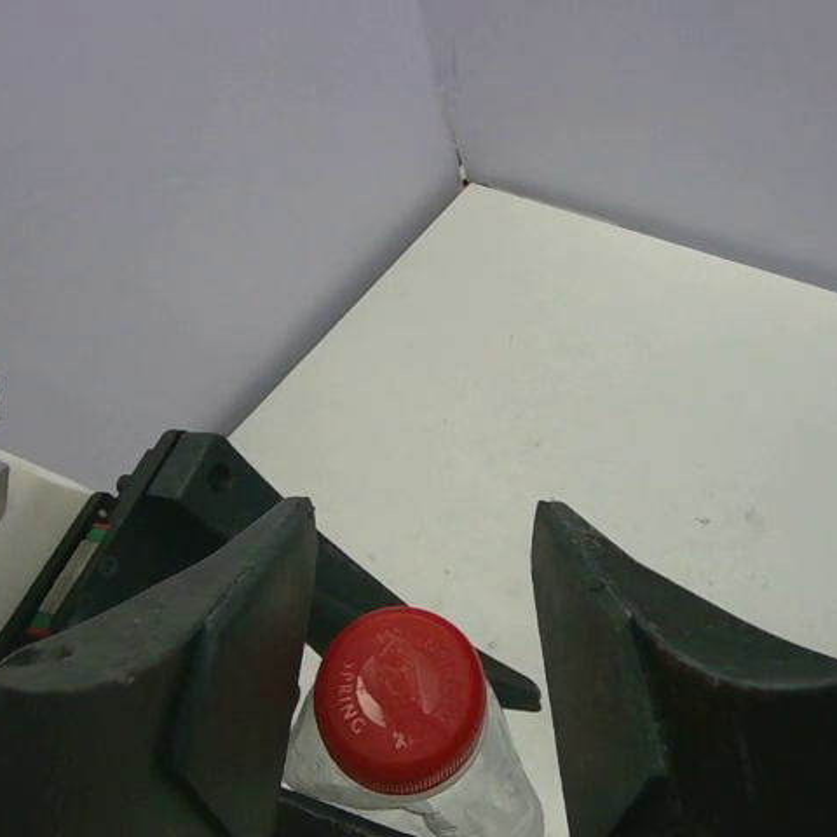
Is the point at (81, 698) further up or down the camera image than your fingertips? down
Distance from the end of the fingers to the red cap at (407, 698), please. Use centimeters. about 3.5 cm
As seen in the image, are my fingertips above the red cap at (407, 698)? yes
